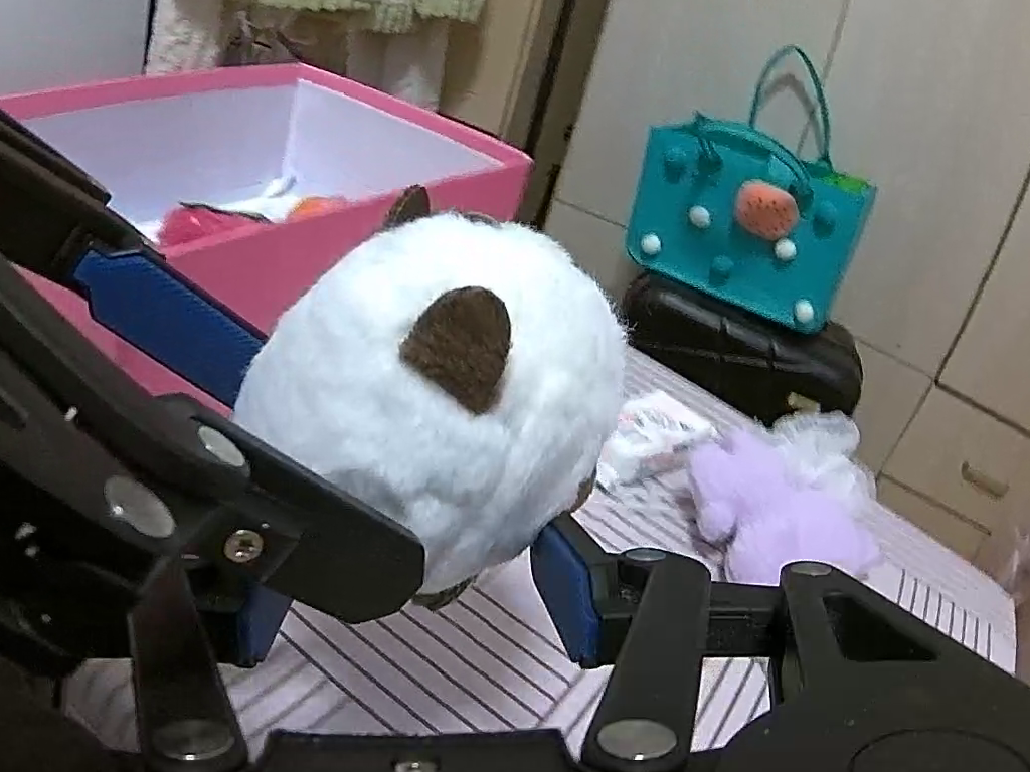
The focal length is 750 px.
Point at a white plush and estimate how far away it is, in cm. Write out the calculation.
Position in the image: (332, 390)
Endpoints: (331, 271), (578, 500)
Span in the image = √((578 - 331)² + (500 - 271)²) = 337 px
Actual span ≈ 5.9 cm
Depth = focal length × actual span / span in the image = 750 × 5.9 / 337 = 13.1 cm
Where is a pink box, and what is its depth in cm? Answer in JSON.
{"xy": [198, 137], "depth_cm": 47.8}
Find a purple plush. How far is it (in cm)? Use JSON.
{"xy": [762, 513], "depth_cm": 31.9}
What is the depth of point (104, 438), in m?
0.071
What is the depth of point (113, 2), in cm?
141.2
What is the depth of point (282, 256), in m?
0.294
